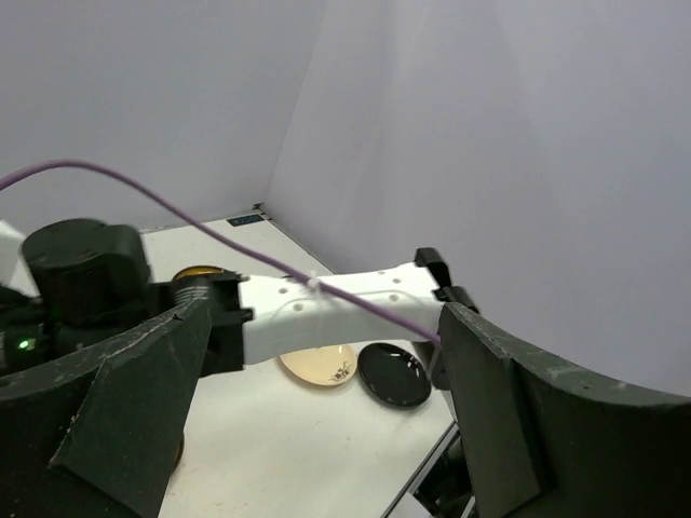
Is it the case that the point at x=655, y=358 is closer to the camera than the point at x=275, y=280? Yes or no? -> no
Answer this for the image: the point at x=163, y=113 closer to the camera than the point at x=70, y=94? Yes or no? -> no
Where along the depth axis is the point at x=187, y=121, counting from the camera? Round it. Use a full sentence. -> The z-distance from the camera to the point at x=187, y=121 is 0.86 m.
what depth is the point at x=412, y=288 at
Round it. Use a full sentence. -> The camera is separated from the point at x=412, y=288 by 0.38 m.
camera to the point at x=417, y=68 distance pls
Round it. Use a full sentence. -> From the lens, the point at x=417, y=68 is about 0.86 m away.
